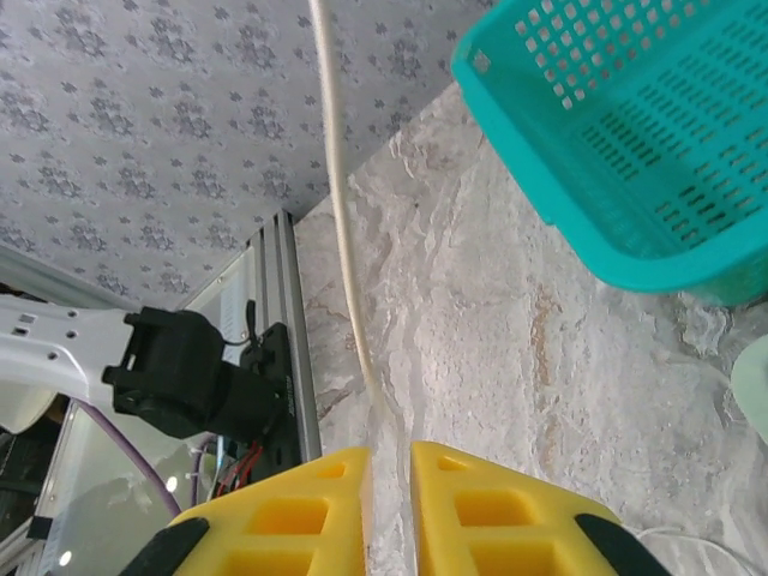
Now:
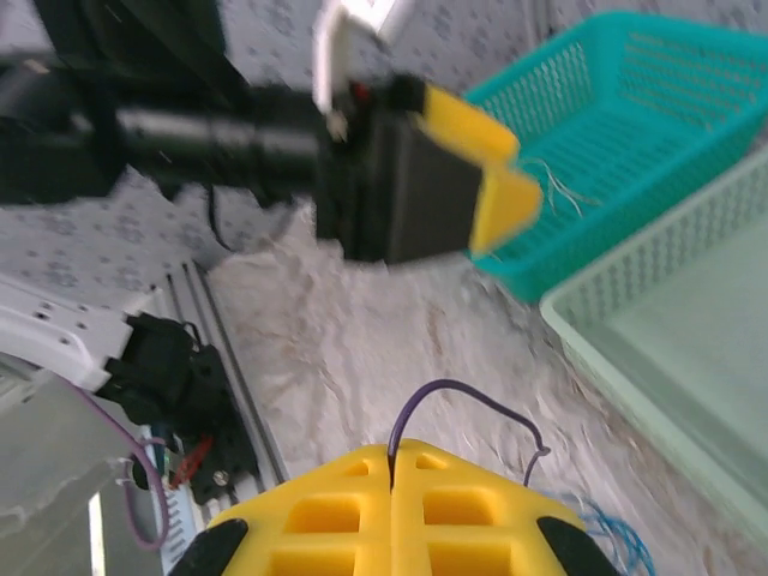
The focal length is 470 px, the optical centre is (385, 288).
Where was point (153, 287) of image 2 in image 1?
[248, 244]
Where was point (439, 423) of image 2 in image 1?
hidden
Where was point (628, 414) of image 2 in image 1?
out of view
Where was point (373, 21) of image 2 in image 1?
moved
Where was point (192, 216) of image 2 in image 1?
[272, 161]
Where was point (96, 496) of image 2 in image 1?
[177, 481]
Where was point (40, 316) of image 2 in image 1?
[20, 331]
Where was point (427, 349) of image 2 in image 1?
[526, 370]
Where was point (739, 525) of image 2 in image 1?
out of view
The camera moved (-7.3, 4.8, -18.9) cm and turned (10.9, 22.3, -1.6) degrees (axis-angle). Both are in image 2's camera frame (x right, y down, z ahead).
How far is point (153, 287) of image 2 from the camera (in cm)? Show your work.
Same point in image 1: (248, 244)
Lens distortion: small
Without the rotation = (248, 244) rotated by (-10.9, -22.3, 1.6) degrees = (11, 327)
Disparity in x = 11 - 153 = -142 px
Pixels from centre = 11 - 385 = -374 px
Depth = (focal length * move right - pixels from centre * move ahead) / disparity = (470 * (-7.3) - (-374) * (-18.9)) / (-142) = (-3431 - 7068.6) / (-142) = -10499.6 / (-142) = 73.9 cm
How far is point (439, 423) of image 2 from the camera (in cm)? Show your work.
Same point in image 1: hidden, so can't triangulate
Estimated depth ~ 43.0 cm
